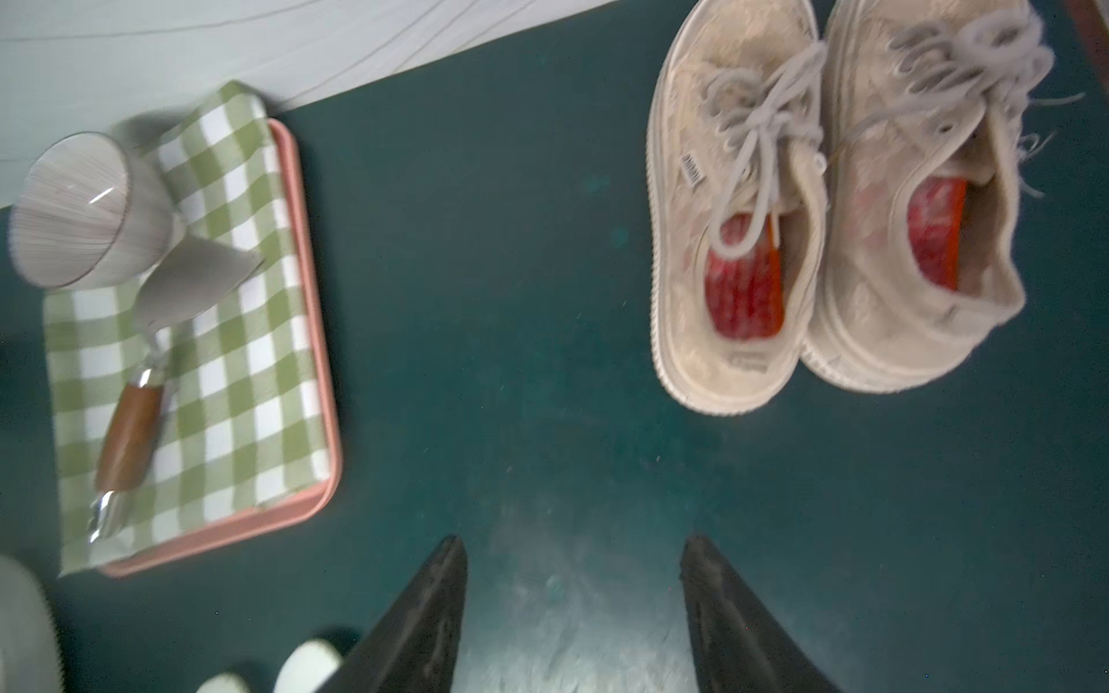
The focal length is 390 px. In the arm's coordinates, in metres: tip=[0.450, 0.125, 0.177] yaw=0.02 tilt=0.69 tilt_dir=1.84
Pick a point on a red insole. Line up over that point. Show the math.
Red insole: pixel (743, 288)
Spot straight below the gripper: (612, 479)
Error right in the picture: about 0.070 m
Error up in the picture: about 0.092 m
Picture right, in the arm's axes = (cos(yaw), sin(yaw)) = (cos(0.02), sin(0.02)) = (1.000, 0.020)
Picture up, in the arm's axes = (-sin(yaw), cos(yaw)) = (-0.020, 1.000)
Move = error right * picture right + error up * picture up = 0.070 * (1.000, 0.020) + 0.092 * (-0.020, 1.000) = (0.068, 0.093) m
Goal = tip + move = (0.450, 0.125) + (0.068, 0.093) = (0.518, 0.218) m
Distance to move = sqrt(0.068^2 + 0.093^2) = 0.115 m
Lined up before moving (within 0.02 m)? 0.115 >= 0.02, so no
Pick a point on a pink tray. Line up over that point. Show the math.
Pink tray: pixel (332, 449)
Spot straight below the gripper: (612, 479)
Error right in the picture: about -0.197 m
Error up in the picture: about 0.016 m
Picture right, in the arm's axes = (cos(yaw), sin(yaw)) = (cos(0.02), sin(0.02)) = (1.000, 0.020)
Picture up, in the arm's axes = (-sin(yaw), cos(yaw)) = (-0.020, 1.000)
Move = error right * picture right + error up * picture up = -0.197 * (1.000, 0.020) + 0.016 * (-0.020, 1.000) = (-0.197, 0.012) m
Goal = tip + move = (0.450, 0.125) + (-0.197, 0.012) = (0.253, 0.137) m
Distance to move = sqrt((-0.197)^2 + 0.012^2) = 0.197 m
Lined up before moving (within 0.02 m)? 0.197 >= 0.02, so no
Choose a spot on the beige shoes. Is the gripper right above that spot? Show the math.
Beige shoes: pixel (737, 240)
Spot straight below the gripper: (612, 479)
Error right in the picture: about 0.066 m
Error up in the picture: about 0.112 m
Picture right, in the arm's axes = (cos(yaw), sin(yaw)) = (cos(0.02), sin(0.02)) = (1.000, 0.020)
Picture up, in the arm's axes = (-sin(yaw), cos(yaw)) = (-0.020, 1.000)
Move = error right * picture right + error up * picture up = 0.066 * (1.000, 0.020) + 0.112 * (-0.020, 1.000) = (0.064, 0.113) m
Goal = tip + move = (0.450, 0.125) + (0.064, 0.113) = (0.514, 0.238) m
Distance to move = sqrt(0.064^2 + 0.113^2) = 0.130 m
Lined up (within 0.02 m)? 0.130 >= 0.02, so no
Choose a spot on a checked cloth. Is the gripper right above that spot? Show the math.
Checked cloth: pixel (240, 383)
Spot straight below the gripper: (612, 479)
Error right in the picture: about -0.287 m
Error up in the picture: about 0.061 m
Picture right, in the arm's axes = (cos(yaw), sin(yaw)) = (cos(0.02), sin(0.02)) = (1.000, 0.020)
Picture up, in the arm's axes = (-sin(yaw), cos(yaw)) = (-0.020, 1.000)
Move = error right * picture right + error up * picture up = -0.287 * (1.000, 0.020) + 0.061 * (-0.020, 1.000) = (-0.288, 0.055) m
Goal = tip + move = (0.450, 0.125) + (-0.288, 0.055) = (0.162, 0.180) m
Distance to move = sqrt((-0.288)^2 + 0.055^2) = 0.293 m
Lined up (within 0.02 m)? 0.293 >= 0.02, so no
